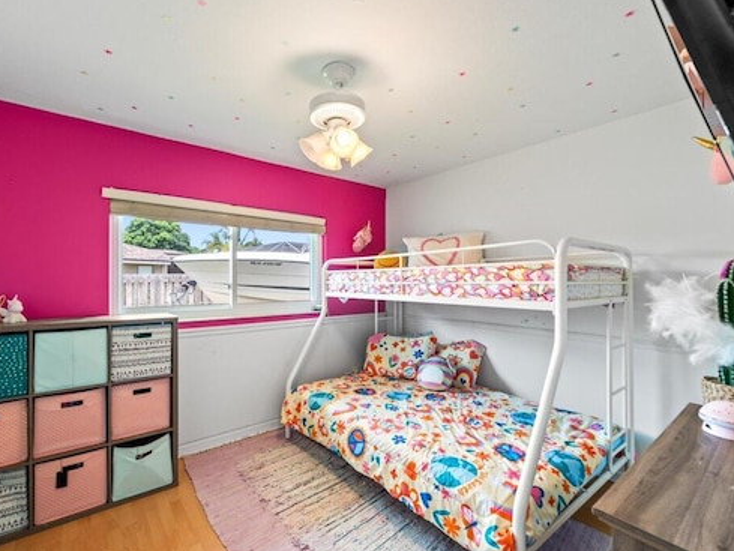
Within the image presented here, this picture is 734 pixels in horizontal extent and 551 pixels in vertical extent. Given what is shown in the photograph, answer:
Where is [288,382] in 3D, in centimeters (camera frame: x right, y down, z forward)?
(-63, 84, 277)

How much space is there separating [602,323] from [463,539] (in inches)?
63.7

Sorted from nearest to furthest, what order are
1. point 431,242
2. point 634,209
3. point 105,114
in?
point 105,114
point 634,209
point 431,242

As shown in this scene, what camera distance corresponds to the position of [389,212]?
3772mm

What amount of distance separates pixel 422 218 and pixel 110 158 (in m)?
2.51

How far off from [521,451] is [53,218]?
2822 millimetres

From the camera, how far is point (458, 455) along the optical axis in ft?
5.84

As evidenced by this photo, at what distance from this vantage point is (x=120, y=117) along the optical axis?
2.03 m

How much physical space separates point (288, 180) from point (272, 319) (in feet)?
3.83

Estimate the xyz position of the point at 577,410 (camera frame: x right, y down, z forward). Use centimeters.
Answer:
(135, 88, 253)

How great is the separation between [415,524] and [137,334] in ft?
6.00

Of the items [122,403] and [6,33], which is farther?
[122,403]

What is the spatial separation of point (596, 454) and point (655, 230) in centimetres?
131

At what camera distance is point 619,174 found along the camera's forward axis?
239 centimetres

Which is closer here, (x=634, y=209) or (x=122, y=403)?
(x=122, y=403)

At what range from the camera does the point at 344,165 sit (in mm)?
2999

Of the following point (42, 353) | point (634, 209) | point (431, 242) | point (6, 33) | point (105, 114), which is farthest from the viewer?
point (431, 242)

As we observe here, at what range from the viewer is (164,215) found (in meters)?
2.29

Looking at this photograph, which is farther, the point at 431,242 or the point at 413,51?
the point at 431,242

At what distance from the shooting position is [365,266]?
348cm

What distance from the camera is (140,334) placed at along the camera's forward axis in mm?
1956

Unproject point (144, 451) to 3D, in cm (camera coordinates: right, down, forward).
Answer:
(-129, 101, 193)

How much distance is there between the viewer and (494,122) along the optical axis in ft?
7.56
